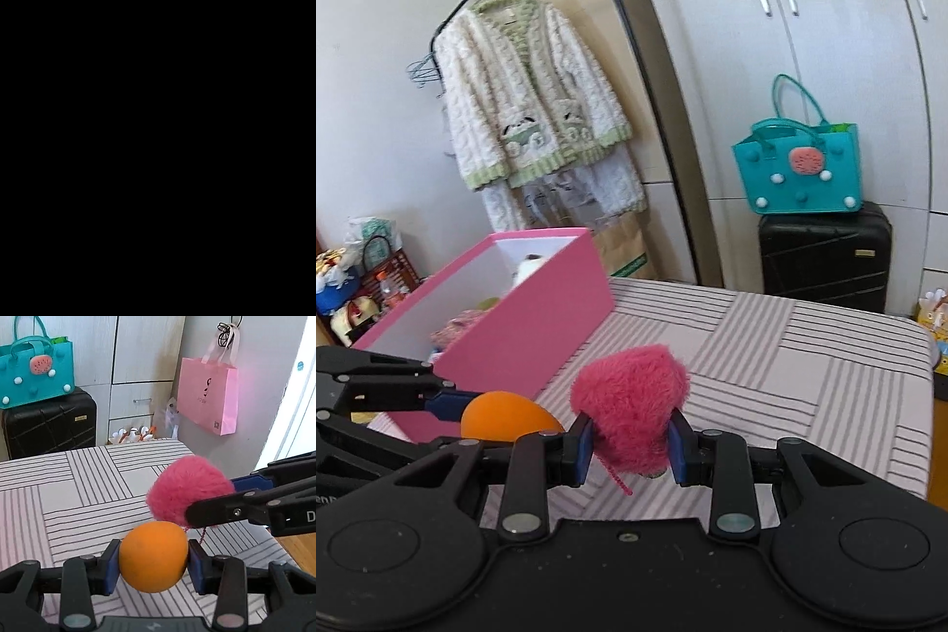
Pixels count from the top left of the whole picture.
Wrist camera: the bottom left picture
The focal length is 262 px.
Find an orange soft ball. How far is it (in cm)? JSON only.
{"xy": [153, 557], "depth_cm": 12.8}
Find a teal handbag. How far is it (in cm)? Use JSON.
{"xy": [32, 370], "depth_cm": 73.9}
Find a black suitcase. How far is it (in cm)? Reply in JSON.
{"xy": [51, 427], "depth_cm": 87.5}
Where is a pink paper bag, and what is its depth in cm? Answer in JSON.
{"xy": [208, 393], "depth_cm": 97.2}
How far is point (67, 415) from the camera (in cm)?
88.8
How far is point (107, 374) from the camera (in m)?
1.10
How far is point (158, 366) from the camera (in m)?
1.20
